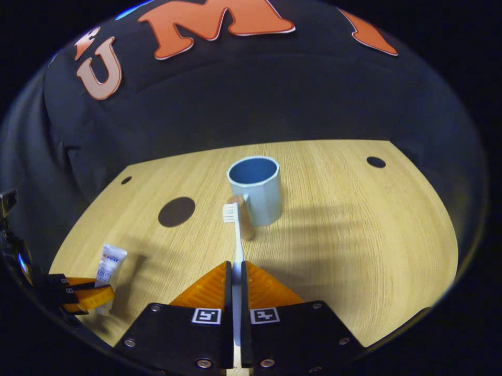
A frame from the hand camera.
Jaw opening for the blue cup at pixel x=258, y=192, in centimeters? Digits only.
7
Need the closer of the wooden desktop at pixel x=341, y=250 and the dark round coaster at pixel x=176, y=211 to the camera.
wooden desktop
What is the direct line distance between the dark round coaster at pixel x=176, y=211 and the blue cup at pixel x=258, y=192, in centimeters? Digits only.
21
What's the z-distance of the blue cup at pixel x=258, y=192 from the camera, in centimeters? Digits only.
23
